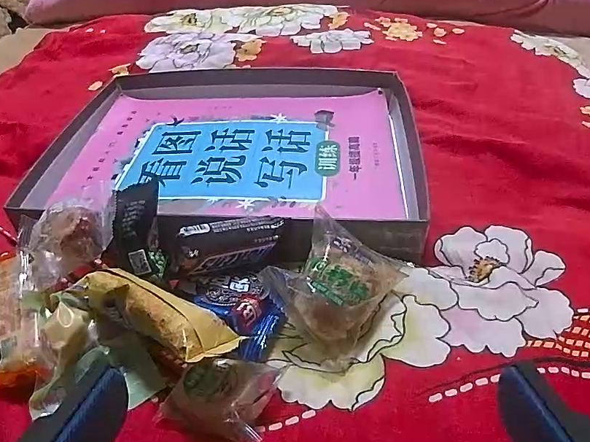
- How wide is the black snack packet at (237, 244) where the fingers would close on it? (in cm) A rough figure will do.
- Maybe 3 centimeters.
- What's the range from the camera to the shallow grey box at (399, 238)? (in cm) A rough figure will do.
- Maybe 27 centimeters.
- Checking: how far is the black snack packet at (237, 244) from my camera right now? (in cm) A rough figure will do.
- That's 24 centimeters.
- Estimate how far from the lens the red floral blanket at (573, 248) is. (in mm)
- Close to 274 millimeters.
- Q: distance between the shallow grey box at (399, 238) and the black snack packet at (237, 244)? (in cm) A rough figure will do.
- Around 10 centimeters, point to point.
